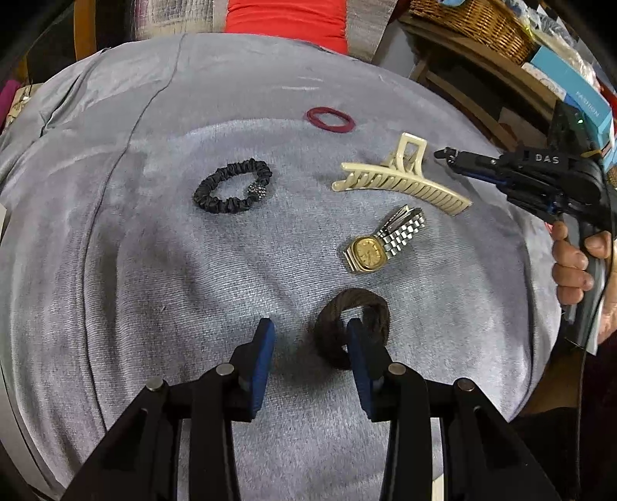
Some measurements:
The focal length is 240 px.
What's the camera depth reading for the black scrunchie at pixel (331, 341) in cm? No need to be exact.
12
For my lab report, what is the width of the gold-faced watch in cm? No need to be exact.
2
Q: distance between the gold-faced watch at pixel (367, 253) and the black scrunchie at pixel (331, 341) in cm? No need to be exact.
6
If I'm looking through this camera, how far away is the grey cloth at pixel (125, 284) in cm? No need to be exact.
11
